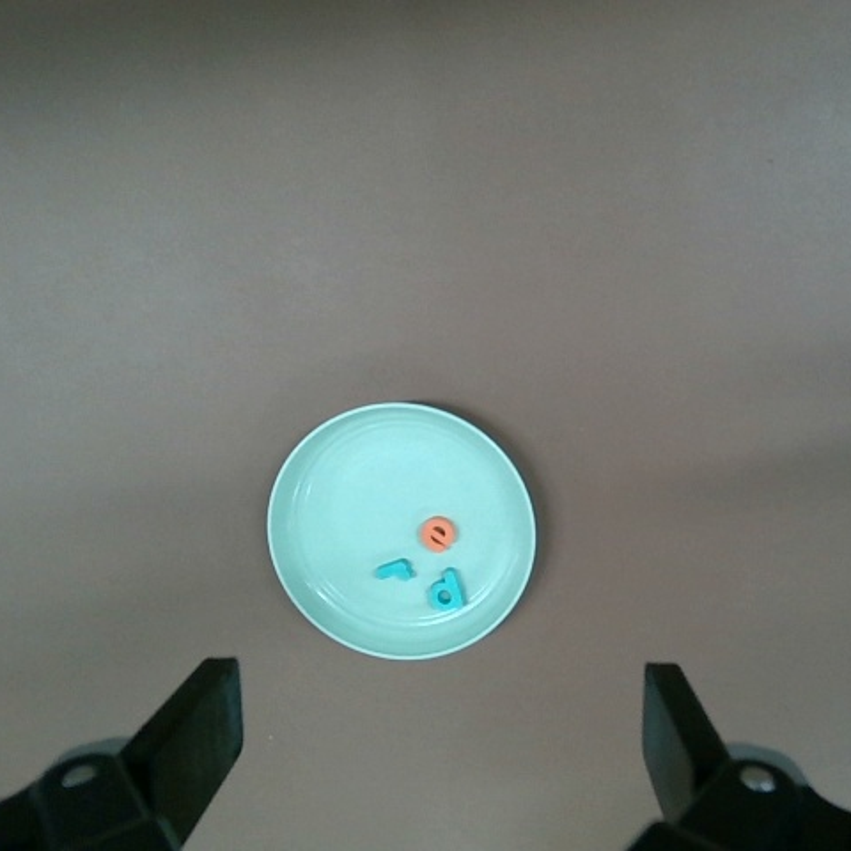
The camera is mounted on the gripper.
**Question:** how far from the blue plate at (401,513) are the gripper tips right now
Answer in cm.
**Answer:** 36.3 cm

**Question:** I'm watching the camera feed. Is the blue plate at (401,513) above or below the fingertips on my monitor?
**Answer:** above

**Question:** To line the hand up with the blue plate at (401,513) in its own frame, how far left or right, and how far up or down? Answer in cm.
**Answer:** left by 5.6 cm / down by 4.6 cm

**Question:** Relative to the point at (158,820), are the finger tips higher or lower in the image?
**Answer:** higher

